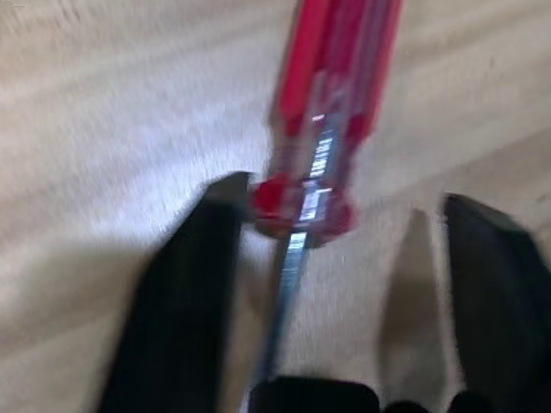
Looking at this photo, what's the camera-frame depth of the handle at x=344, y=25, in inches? About 4.8 inches from the camera.
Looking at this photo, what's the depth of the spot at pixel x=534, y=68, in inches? About 5.6 inches from the camera.
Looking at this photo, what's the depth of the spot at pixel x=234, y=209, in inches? About 4.1 inches from the camera.
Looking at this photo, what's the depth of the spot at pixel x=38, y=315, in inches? About 4.8 inches from the camera.
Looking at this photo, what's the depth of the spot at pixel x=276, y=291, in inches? About 4.9 inches from the camera.
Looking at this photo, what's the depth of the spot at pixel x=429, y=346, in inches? About 5.1 inches from the camera.
